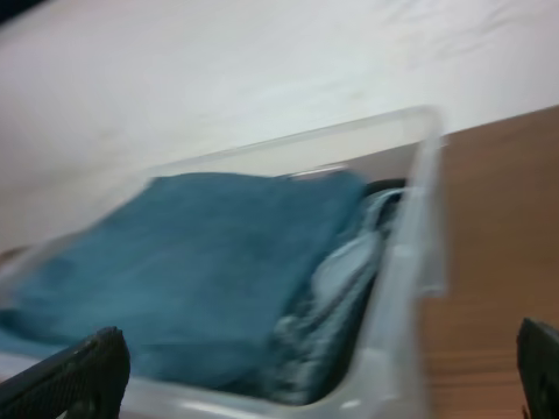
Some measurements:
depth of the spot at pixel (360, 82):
56 cm.
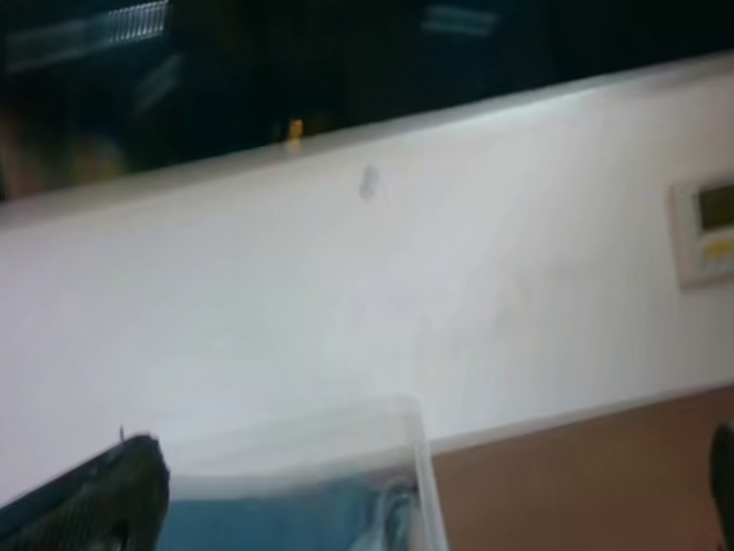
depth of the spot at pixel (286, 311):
64 cm.
